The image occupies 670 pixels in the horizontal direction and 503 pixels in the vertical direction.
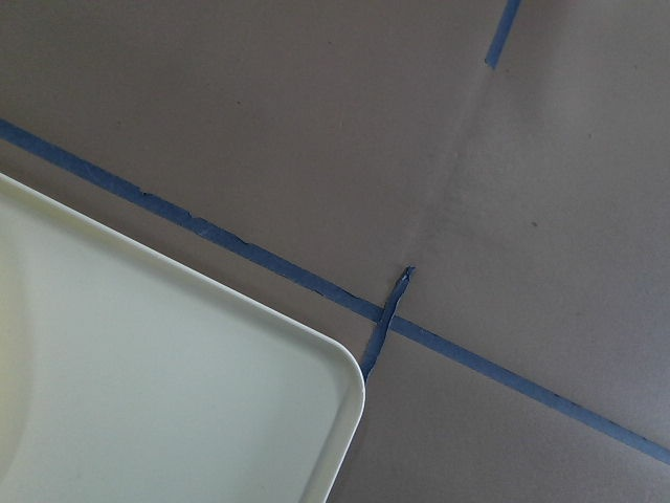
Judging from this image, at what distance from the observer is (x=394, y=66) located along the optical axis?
1.118 ft

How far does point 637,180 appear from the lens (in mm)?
386

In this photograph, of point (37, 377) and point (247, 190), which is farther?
point (247, 190)

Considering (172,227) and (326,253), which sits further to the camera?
(326,253)

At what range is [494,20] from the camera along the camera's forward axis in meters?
0.37

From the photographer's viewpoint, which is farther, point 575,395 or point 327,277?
point 575,395

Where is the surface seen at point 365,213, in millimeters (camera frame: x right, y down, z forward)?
(20, -27, 319)

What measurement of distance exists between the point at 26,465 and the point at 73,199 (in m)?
0.14

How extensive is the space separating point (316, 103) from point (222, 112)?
0.202ft

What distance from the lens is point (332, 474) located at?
28.2 cm

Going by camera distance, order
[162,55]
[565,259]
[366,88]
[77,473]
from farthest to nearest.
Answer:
[565,259]
[366,88]
[162,55]
[77,473]

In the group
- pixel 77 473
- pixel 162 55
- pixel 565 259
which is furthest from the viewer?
pixel 565 259

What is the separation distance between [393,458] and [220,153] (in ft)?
0.71

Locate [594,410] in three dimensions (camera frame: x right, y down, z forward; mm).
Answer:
(183, 111, 345)

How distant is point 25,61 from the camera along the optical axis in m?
0.28

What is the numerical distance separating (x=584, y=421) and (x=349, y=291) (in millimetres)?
194

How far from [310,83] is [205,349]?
0.18 meters

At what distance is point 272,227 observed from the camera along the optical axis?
30.1 cm

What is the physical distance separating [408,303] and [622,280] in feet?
0.58

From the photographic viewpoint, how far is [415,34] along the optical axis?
0.35m

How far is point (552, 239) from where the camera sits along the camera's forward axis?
0.36 metres

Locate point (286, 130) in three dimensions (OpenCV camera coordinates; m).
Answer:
(-0.032, -0.079, 0.313)

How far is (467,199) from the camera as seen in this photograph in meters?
0.34
